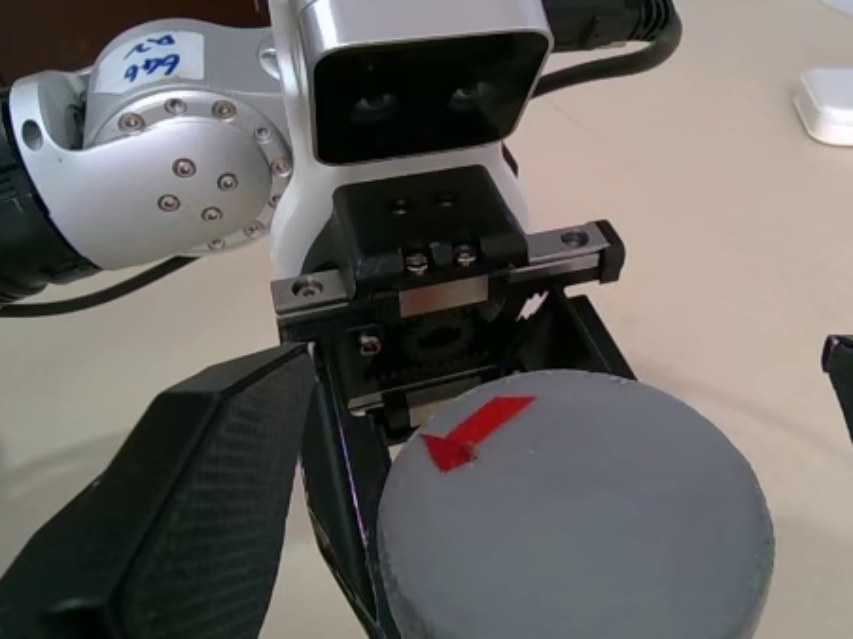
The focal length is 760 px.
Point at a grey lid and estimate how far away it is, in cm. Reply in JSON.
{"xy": [575, 541], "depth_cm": 8.5}
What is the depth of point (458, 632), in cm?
7.7
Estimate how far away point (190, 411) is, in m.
0.074
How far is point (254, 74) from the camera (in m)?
0.212
